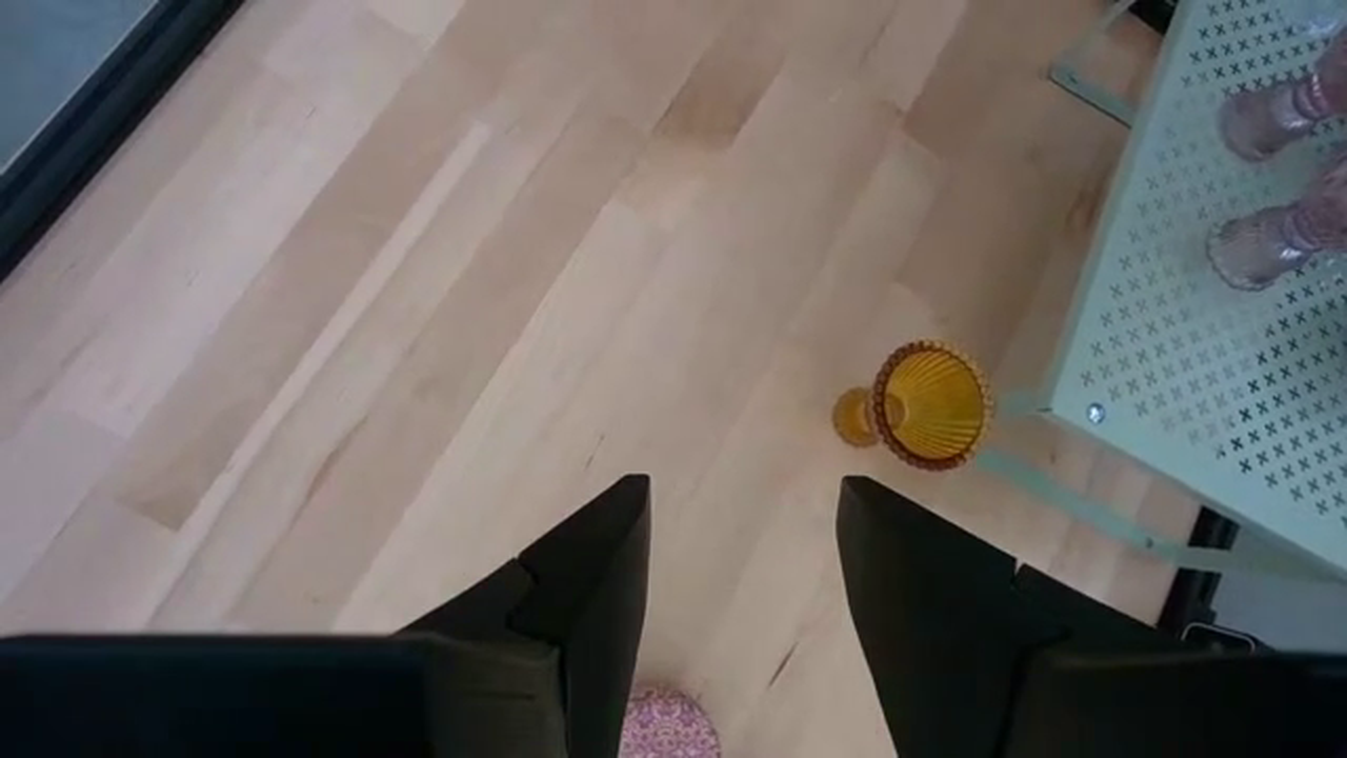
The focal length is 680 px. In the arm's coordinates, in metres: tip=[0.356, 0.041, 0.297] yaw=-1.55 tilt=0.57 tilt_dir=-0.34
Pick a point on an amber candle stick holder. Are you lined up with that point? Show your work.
Amber candle stick holder: pixel (922, 409)
Going straight down, the gripper lands at: (588, 509)
Gap right in the image ≈ 0.170 m
Gap up in the image ≈ 0.050 m
Image right, in the arm's axes = (cos(yaw), sin(yaw)) = (cos(-1.55), sin(-1.55)) = (0.021, -1.000)
Image up, in the arm's axes = (-sin(yaw), cos(yaw)) = (1.000, 0.021)
Move = gap right × image right + gap up × image up = 0.170 × (0.021, -1.000) + 0.050 × (1.000, 0.021) = (0.054, -0.169) m
New position = tip + move = (0.356, 0.041) + (0.054, -0.169) = (0.410, -0.128) m
Length of the move = √(0.054² + (-0.169)²) = 0.177 m
Lined up (within 0.02 m)? 0.177 ≥ 0.02, so no
